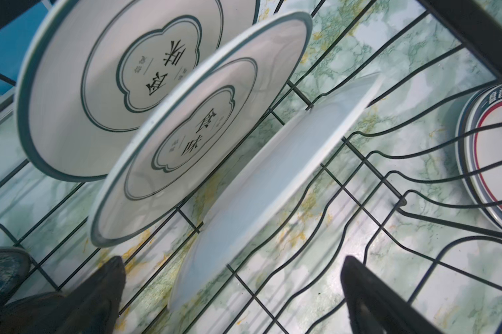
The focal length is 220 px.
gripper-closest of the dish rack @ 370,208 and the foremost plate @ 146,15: the foremost plate
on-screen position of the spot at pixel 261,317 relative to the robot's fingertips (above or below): below
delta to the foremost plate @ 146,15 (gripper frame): left: 0.042 m, up: 0.091 m, forward: 0.065 m
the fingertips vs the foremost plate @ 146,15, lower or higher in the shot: lower
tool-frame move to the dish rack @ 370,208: right: 0.159 m, down: 0.089 m, forward: 0.128 m
